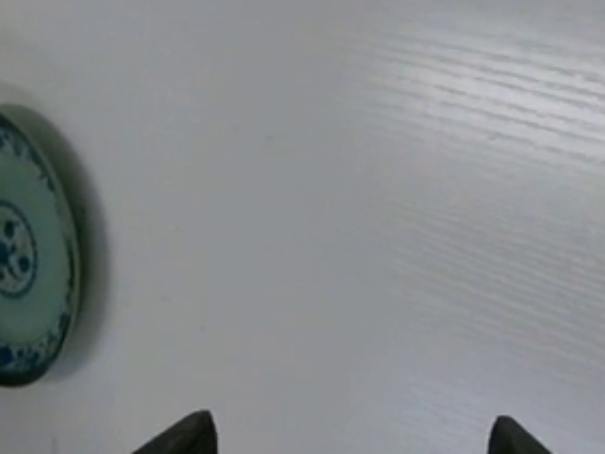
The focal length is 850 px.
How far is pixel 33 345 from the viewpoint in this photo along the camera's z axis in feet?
1.519

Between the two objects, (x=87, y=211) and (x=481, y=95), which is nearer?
(x=481, y=95)

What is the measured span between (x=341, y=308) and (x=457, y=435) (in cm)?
6.9

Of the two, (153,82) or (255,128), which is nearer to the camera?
(255,128)

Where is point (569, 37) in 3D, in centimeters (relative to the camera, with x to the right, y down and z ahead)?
(8.6, -6.1, 27.2)

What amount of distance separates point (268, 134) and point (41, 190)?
14.9 centimetres

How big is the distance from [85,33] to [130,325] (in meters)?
0.139

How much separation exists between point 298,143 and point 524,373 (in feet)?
0.420

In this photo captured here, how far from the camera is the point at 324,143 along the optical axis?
13.26 inches

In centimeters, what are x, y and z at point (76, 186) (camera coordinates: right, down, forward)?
(-11.1, -1.9, 43.4)

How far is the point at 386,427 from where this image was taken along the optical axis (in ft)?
1.085

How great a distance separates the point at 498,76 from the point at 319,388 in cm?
14.6

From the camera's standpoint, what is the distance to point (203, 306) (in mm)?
388

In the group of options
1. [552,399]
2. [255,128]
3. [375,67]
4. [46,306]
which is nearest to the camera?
[552,399]

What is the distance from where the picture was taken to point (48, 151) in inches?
17.47

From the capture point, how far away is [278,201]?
0.354 meters

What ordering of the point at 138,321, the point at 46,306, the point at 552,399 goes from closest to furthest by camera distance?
the point at 552,399
the point at 138,321
the point at 46,306

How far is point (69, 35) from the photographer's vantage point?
0.423m

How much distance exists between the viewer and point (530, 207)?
0.935 ft

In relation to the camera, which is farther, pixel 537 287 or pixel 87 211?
pixel 87 211

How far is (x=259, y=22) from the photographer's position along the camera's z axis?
0.351m

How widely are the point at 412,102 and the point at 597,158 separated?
0.072 m

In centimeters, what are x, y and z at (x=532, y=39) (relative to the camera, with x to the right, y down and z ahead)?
(7.6, -6.1, 28.0)
